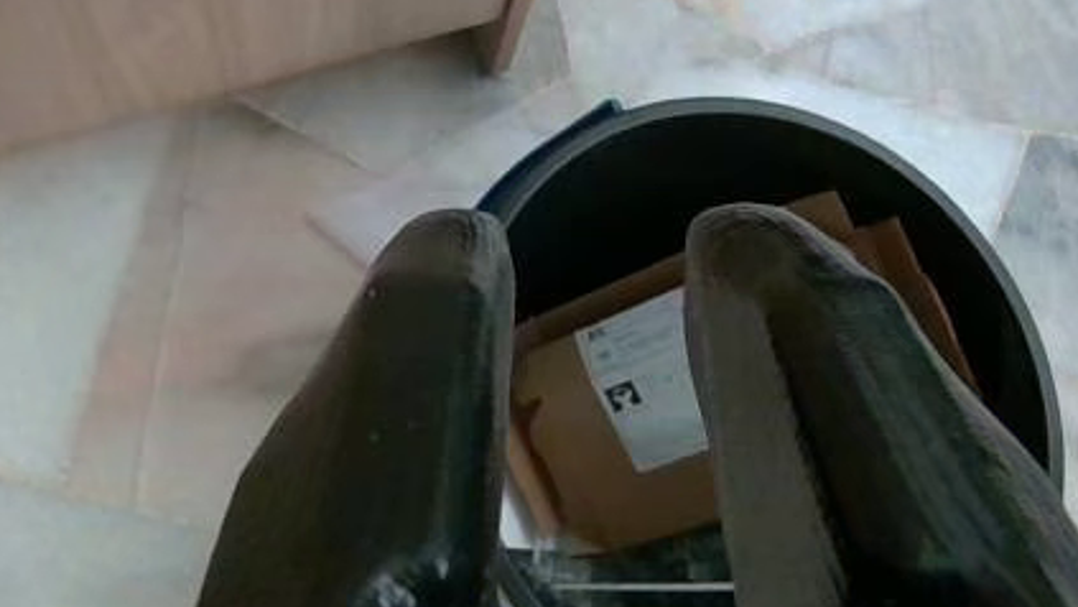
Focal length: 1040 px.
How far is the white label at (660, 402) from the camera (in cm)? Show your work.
Real size ≈ 8.9 cm
Endpoints: (627, 309), (680, 458)
Size in pixels = √((680 - 627)² + (458 - 309)²) = 158 px
Distance from the camera = focal length × real size / size in pixels = 1040 × 8.9 / 158 = 58.6 cm
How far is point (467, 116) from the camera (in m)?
0.799
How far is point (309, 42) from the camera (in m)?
0.655
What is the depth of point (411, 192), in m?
0.767
